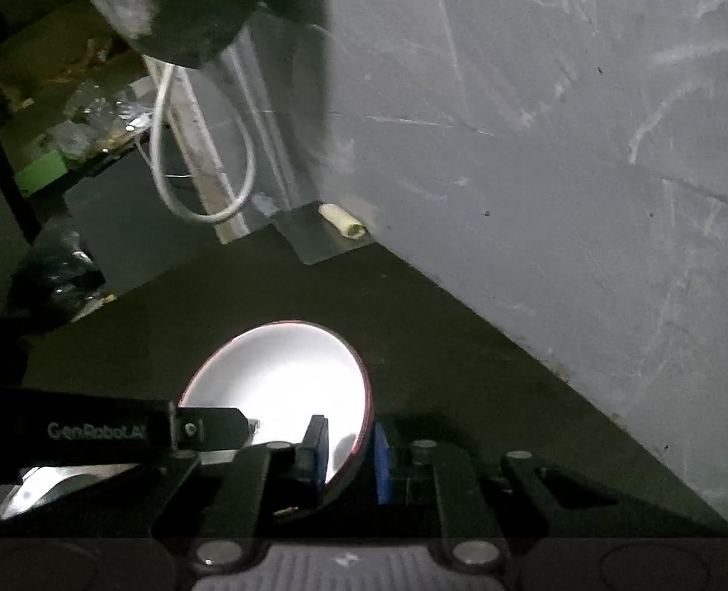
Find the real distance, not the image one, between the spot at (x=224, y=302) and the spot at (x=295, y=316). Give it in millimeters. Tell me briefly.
That's roughly 109 millimeters.
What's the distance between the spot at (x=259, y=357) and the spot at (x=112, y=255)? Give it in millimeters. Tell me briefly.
approx 1152 millimeters
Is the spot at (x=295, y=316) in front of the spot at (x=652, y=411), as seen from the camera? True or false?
False.
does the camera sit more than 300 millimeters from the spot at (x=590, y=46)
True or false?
False.
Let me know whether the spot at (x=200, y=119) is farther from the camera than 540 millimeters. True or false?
True.
